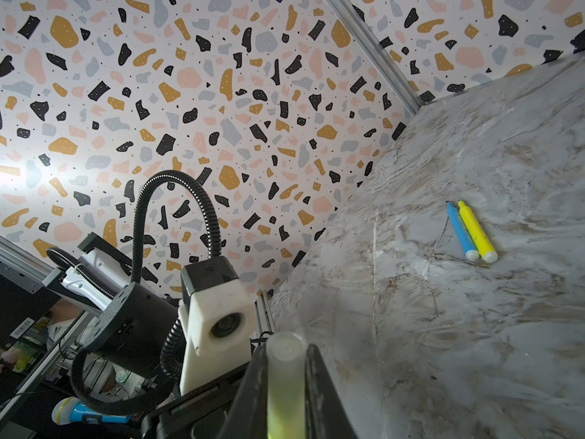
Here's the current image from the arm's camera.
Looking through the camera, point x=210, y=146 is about 69.1 cm away.
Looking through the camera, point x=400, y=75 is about 74.1 cm away.
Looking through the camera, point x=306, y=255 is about 71.3 cm away.
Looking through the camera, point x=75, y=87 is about 60.1 cm away.
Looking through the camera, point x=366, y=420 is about 30.9 cm away.
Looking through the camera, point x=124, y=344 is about 19.1 cm away.
